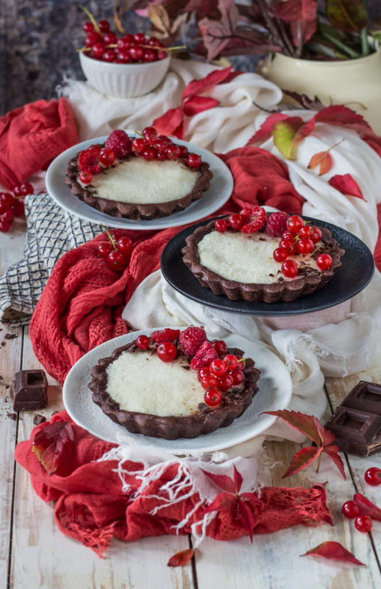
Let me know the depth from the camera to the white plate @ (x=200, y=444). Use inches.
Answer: 30 in
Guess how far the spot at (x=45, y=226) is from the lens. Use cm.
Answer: 101 cm
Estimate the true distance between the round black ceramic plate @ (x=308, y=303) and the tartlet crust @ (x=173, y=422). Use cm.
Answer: 16 cm
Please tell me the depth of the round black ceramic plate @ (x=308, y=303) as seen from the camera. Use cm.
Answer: 83 cm
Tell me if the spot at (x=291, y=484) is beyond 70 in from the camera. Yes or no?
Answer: No
